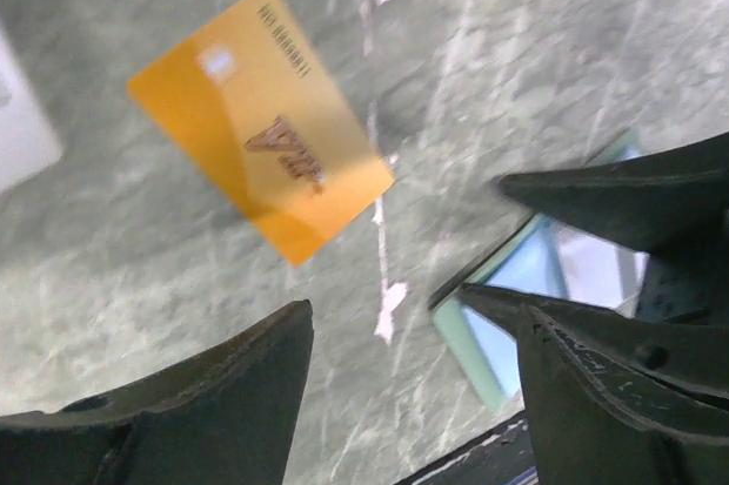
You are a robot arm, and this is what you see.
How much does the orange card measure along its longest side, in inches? 3.3 in
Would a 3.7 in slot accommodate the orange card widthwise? yes
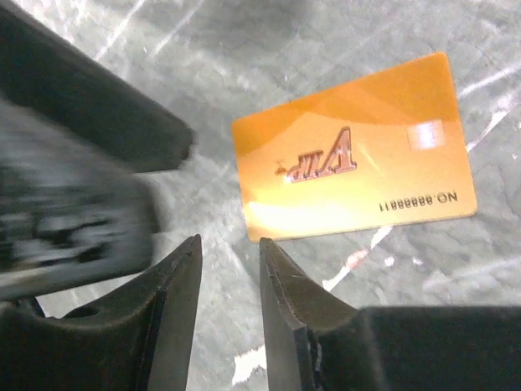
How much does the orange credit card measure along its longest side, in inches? 3.4 in
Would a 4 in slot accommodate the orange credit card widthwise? yes
